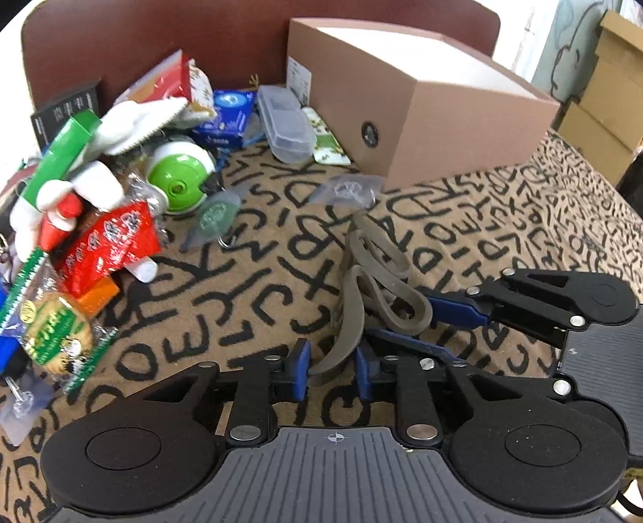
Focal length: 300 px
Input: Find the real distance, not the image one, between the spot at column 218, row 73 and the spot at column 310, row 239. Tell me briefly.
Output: It comes to 12.0 in.
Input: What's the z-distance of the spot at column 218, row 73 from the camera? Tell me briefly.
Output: The depth is 12.8 in.
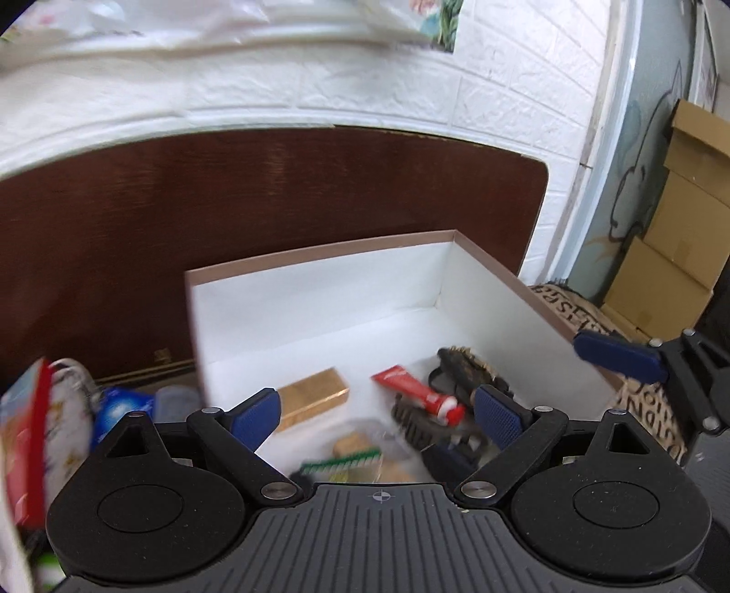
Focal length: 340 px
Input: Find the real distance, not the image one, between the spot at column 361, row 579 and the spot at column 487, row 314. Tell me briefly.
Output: It comes to 14.4 in.
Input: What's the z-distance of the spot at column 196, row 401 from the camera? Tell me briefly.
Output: The depth is 10.5 in.
